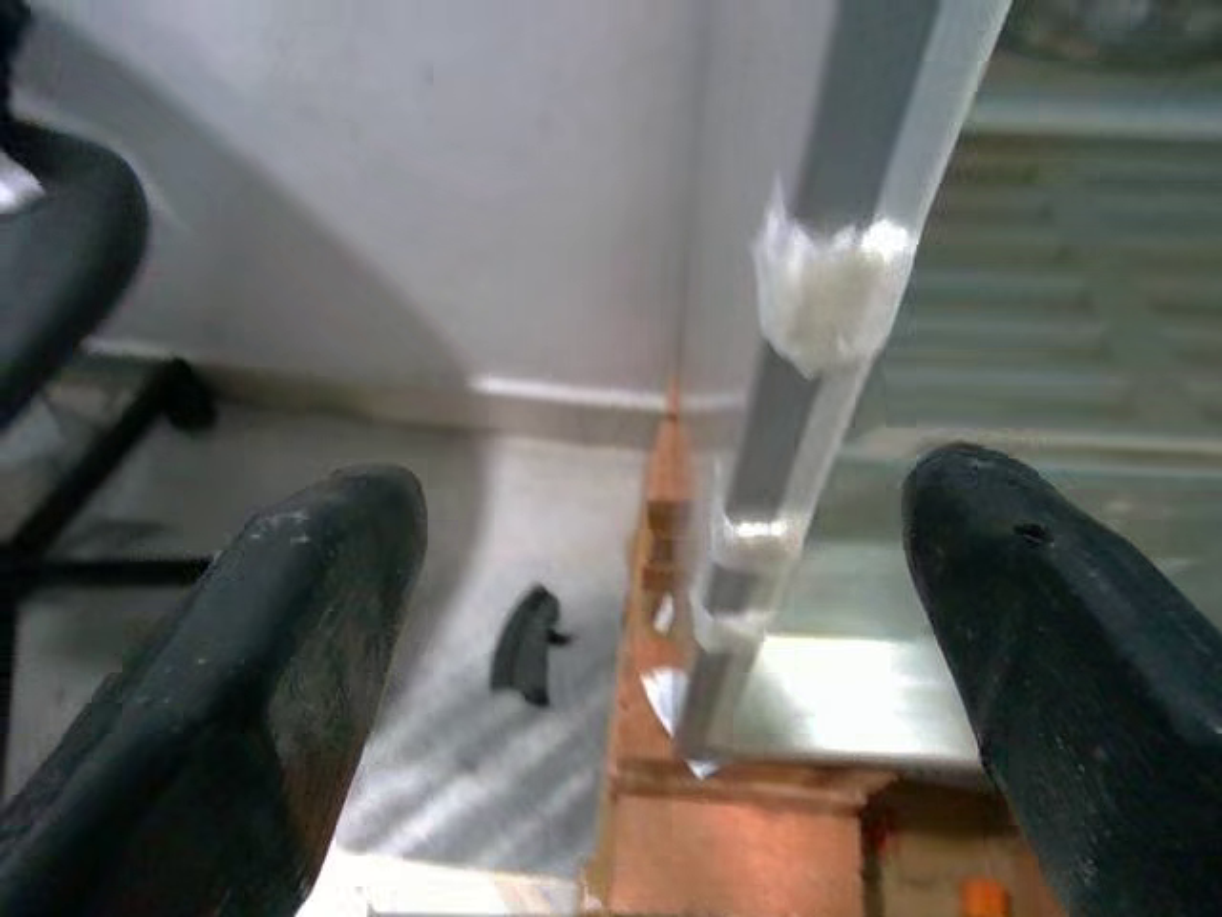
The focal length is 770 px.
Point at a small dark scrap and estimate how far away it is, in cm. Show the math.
Pixel: (520, 660)
Edge pixels: (517, 691), (550, 593)
Span in the image = sqrt((550 - 517)**2 + (691 - 593)**2) = 103 px
Physical span ~ 11.0 cm
Depth = focal length * physical span / span in the image = 770 * 11.0 / 103 = 82.2 cm
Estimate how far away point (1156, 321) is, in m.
0.398
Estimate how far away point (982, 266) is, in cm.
42.2
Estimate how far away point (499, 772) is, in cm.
76.8
